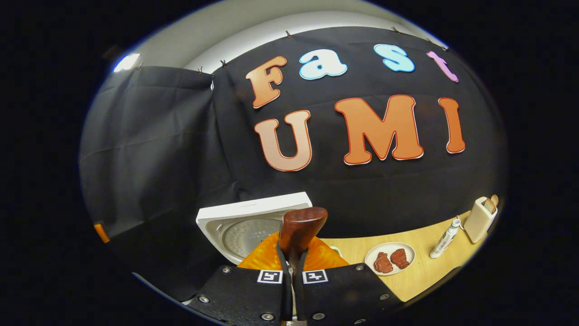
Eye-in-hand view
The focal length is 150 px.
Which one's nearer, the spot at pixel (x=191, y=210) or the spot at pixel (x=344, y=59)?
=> the spot at pixel (x=344, y=59)
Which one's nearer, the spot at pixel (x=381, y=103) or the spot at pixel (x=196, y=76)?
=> the spot at pixel (x=381, y=103)
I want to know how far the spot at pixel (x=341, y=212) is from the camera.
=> 0.679 metres
